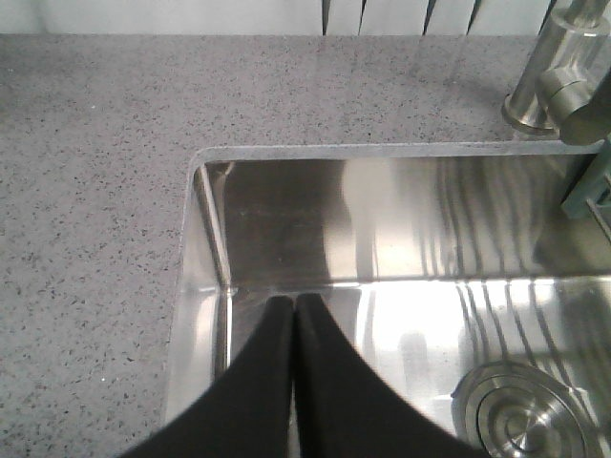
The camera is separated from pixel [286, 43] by 53cm.
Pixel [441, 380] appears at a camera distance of 51cm.
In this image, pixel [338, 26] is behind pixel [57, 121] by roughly 11cm.
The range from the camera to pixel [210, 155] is 35cm.
